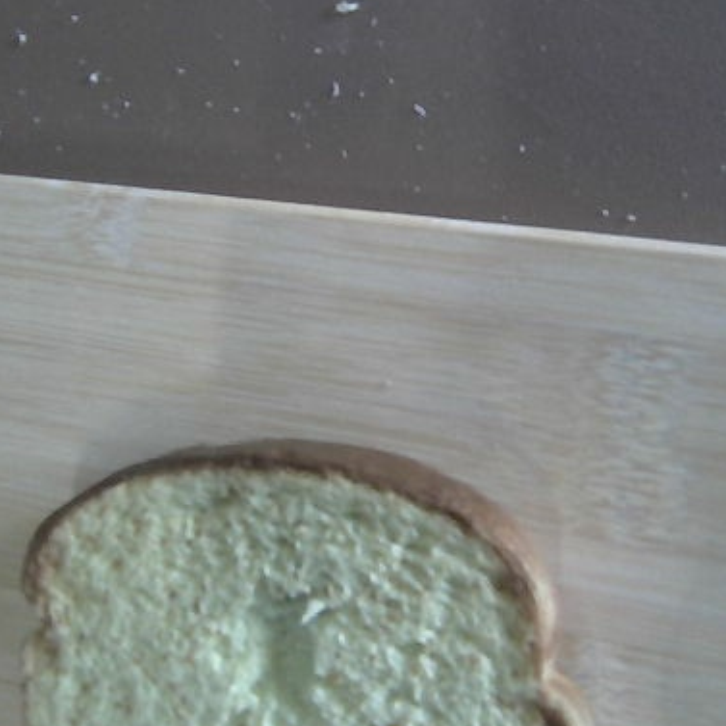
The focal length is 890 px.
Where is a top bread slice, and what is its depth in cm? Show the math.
Pixel: (305, 609)
Opposite edges: (39, 611), (553, 611)
Size in the image = 553 - 39 = 514 px
Real size ≈ 9.8 cm
Depth = focal length × real size / size in the image = 890 × 9.8 / 514 = 17.0 cm
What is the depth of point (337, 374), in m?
0.174
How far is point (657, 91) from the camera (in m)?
0.169
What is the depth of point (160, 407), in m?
0.185
